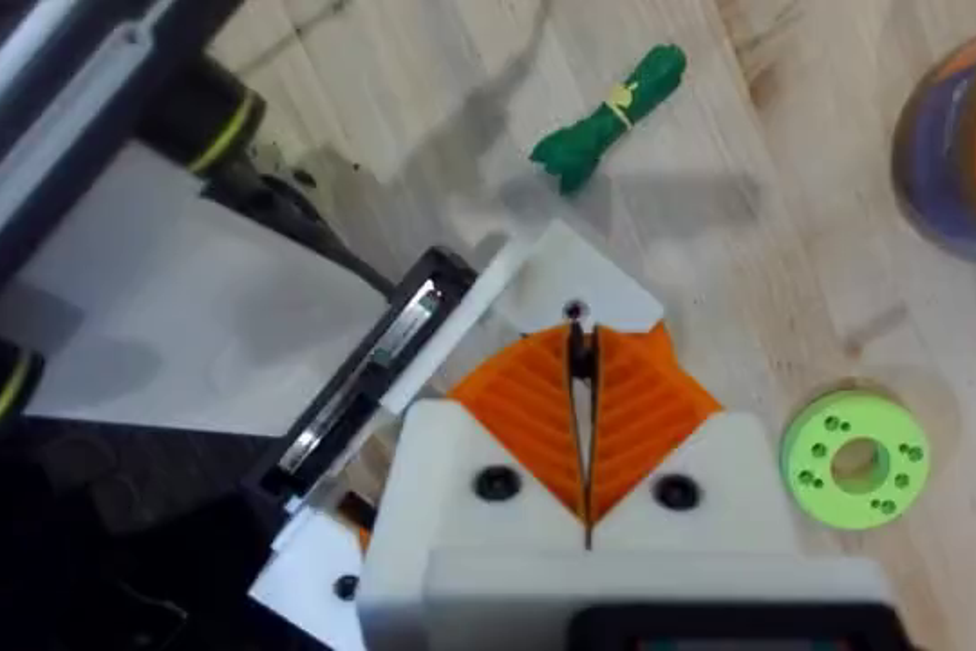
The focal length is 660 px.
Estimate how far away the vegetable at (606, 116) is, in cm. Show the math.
True size ≈ 9.8 cm
Edges: (551, 172), (677, 46)
Size in pixels = √((677 - 551)² + (172 - 46)²) = 178 px
Distance = focal length × true size / size in pixels = 660 × 9.8 / 178 = 36.3 cm
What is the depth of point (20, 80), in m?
0.099
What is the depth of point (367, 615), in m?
0.106
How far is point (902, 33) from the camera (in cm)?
38.5
